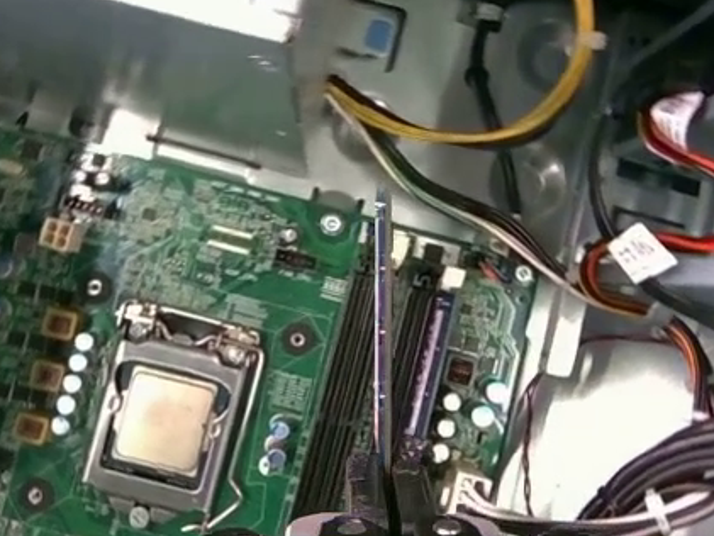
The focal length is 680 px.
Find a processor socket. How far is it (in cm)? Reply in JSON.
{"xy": [180, 394], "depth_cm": 23.2}
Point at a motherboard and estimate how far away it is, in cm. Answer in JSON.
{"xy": [94, 353], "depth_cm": 23.7}
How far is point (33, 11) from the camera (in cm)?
12.5
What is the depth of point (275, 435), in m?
0.231
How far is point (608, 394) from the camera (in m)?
0.259
